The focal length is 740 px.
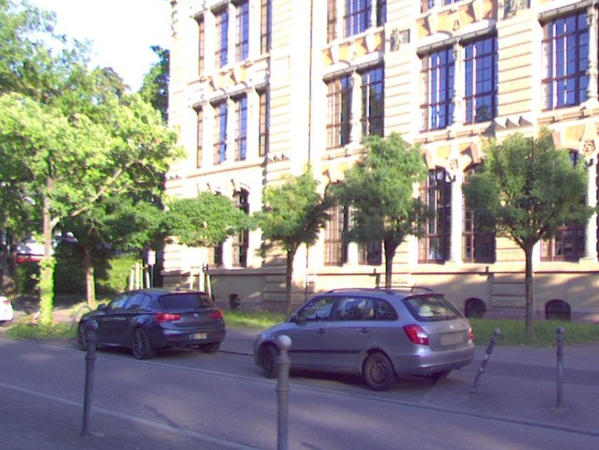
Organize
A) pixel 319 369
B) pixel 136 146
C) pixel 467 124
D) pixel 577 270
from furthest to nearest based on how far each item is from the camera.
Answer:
pixel 467 124
pixel 136 146
pixel 577 270
pixel 319 369

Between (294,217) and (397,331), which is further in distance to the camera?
(294,217)

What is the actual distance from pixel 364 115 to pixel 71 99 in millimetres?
12708

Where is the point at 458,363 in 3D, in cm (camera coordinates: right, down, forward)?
(242, 207, 1106)

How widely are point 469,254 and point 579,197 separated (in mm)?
10650

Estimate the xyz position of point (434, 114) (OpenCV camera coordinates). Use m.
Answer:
(5.39, -4.29, 29.41)

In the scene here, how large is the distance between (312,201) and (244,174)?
10.9 m

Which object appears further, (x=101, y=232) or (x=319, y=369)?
(x=101, y=232)

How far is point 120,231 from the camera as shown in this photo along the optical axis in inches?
1269

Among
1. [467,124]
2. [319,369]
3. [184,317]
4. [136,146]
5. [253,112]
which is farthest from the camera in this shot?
[253,112]

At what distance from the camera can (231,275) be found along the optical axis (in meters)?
35.8

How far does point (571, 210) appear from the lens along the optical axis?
17.2 meters

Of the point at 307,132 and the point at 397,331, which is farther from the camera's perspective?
the point at 307,132

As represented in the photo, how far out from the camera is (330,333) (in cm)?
1173

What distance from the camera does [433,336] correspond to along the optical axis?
10.8 meters

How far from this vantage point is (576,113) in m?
22.7

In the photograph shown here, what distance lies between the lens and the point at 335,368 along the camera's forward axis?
38.4ft

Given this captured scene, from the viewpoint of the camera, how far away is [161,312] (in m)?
16.1

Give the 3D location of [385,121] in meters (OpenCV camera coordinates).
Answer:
(3.42, -3.99, 29.52)

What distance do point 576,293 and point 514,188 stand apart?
686 cm

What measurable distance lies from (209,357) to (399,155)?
26.4 feet

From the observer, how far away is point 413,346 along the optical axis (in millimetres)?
10578

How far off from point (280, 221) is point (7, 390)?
14219 mm
